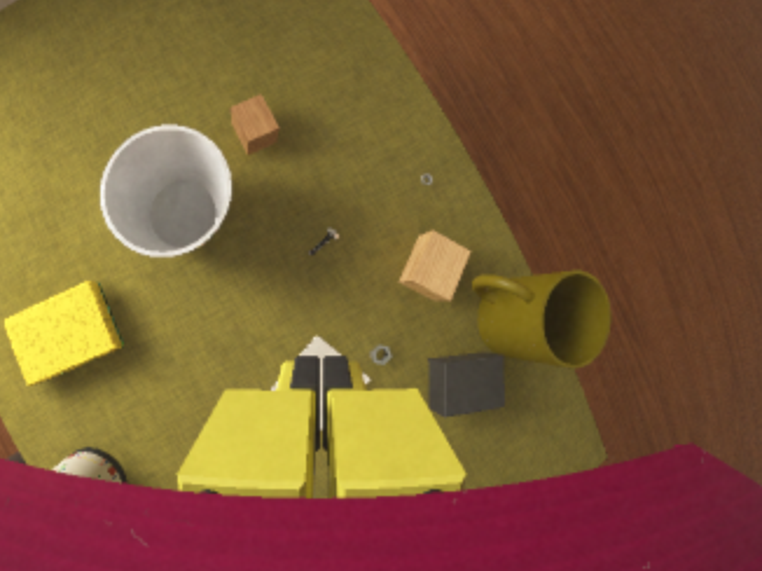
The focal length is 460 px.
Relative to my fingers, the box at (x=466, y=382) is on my right.
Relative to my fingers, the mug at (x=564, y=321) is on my right.
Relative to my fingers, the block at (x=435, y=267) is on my right.
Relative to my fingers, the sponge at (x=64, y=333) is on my left.
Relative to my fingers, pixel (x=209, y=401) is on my left.
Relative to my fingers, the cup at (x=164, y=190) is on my left.
